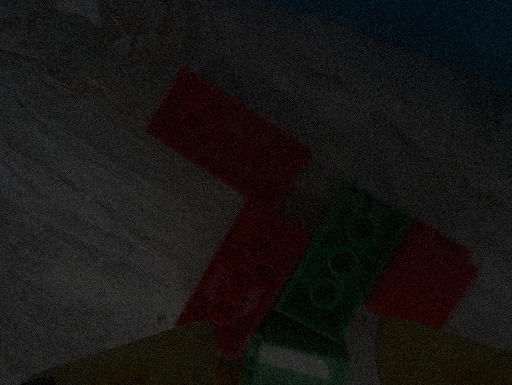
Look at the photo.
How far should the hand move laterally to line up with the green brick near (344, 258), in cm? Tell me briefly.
That's 2.2 cm to the right.

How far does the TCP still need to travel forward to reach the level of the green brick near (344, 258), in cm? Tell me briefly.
The green brick near (344, 258) is 6.7 cm ahead.

